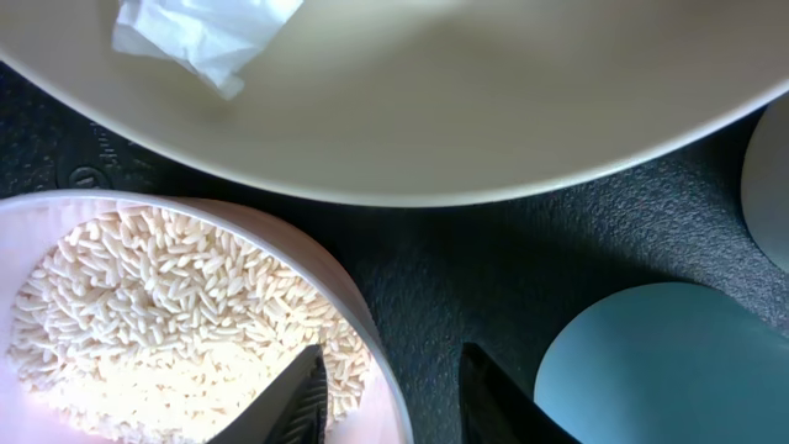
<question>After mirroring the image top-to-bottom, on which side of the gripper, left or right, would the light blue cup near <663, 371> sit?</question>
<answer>right</answer>
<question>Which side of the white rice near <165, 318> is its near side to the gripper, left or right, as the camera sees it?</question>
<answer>right</answer>
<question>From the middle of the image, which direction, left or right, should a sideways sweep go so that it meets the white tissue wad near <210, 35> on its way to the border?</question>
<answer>left</answer>
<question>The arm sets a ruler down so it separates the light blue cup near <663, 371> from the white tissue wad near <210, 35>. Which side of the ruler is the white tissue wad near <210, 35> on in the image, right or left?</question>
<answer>left</answer>
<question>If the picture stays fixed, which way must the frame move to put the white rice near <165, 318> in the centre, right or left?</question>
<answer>left</answer>
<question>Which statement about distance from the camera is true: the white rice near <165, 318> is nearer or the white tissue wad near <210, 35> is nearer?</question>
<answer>the white tissue wad is nearer</answer>
